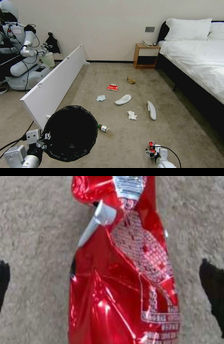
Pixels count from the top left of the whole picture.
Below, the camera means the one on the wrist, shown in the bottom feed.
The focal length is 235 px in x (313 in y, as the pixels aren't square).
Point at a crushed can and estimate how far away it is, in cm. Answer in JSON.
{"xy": [120, 267], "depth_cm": 12.3}
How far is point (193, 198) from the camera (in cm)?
19.8
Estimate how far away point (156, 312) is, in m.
0.118
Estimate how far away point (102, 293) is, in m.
0.121
